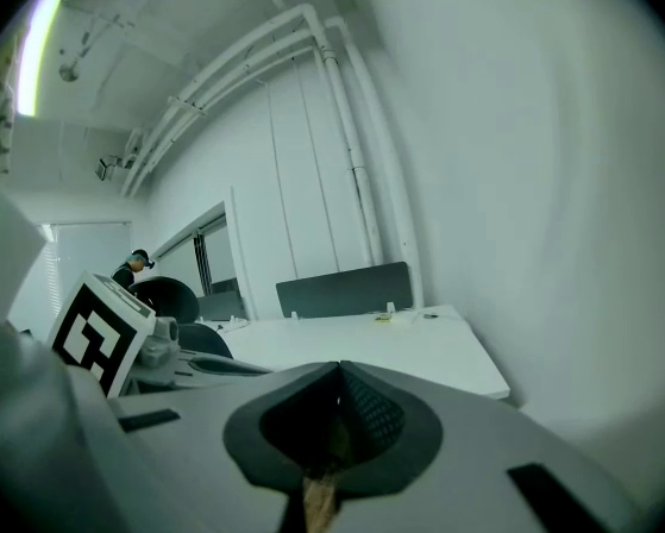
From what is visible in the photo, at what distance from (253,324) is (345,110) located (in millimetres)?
1497

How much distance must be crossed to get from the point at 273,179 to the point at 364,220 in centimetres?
72.3

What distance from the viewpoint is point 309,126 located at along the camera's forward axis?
3.390ft

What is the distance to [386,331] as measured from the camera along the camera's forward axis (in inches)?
27.03

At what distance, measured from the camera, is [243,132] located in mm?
1229

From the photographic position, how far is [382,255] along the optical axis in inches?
36.58

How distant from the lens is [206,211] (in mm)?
1448

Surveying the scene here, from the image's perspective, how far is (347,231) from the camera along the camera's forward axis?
102.9 cm

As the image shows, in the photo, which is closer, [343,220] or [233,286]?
[343,220]

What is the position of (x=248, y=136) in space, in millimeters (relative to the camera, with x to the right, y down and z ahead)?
(-678, -1039, 1215)

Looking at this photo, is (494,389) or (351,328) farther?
(351,328)

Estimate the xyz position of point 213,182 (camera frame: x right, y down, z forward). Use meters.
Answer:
(-1.057, -0.751, 1.390)

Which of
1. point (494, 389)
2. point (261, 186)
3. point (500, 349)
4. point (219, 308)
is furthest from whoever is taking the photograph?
point (219, 308)

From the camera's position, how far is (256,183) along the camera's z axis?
1.220 meters

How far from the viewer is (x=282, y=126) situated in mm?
1101

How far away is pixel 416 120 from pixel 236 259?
1538 millimetres

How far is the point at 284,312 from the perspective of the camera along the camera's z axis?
1.114 m

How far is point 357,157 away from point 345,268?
24.72 inches

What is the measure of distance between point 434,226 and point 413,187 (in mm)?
242

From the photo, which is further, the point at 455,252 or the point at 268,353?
the point at 455,252

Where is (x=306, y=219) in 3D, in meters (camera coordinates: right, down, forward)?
(-0.164, -0.294, 1.114)

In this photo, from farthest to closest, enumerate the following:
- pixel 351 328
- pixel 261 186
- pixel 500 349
pixel 261 186 > pixel 351 328 > pixel 500 349

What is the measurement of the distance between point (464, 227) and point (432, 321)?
1.474 ft
